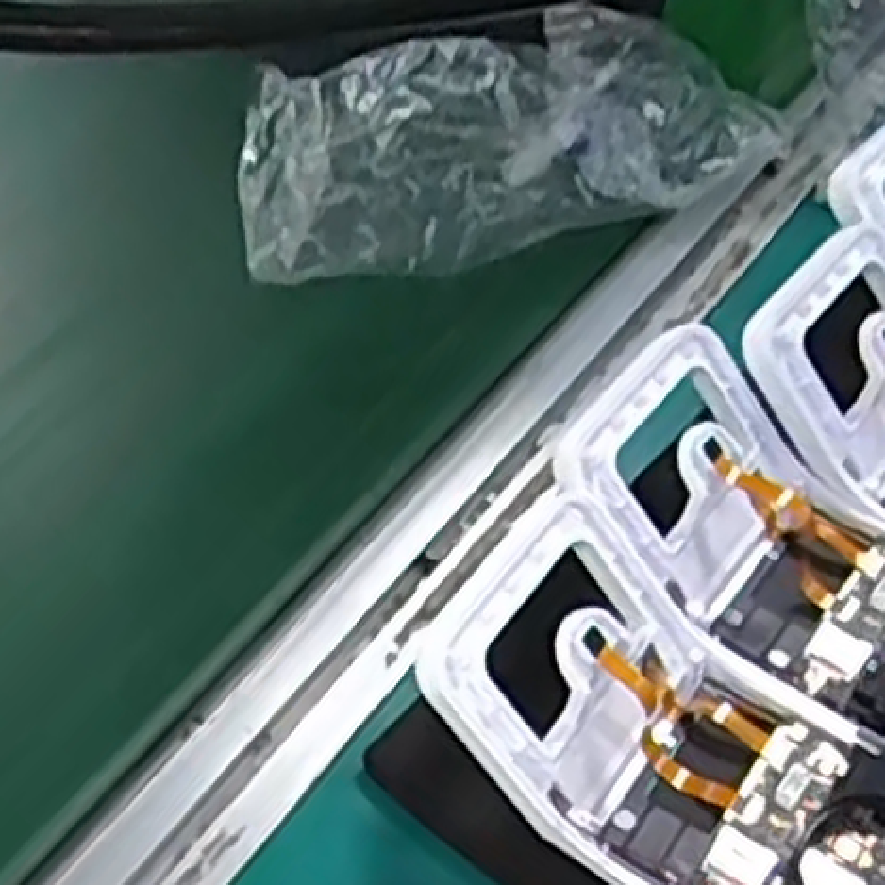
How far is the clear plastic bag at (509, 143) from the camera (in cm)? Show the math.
Endpoints: (239, 216), (771, 108)
Actual size: about 22.0 cm
Size in pixels = sqrt((771 - 239)^2 + (216 - 108)^2) = 543 px
Focal length: about 1360 px
Distance from the camera = focal length * actual size / size in pixels = 1360 * 22.0 / 543 = 55.1 cm
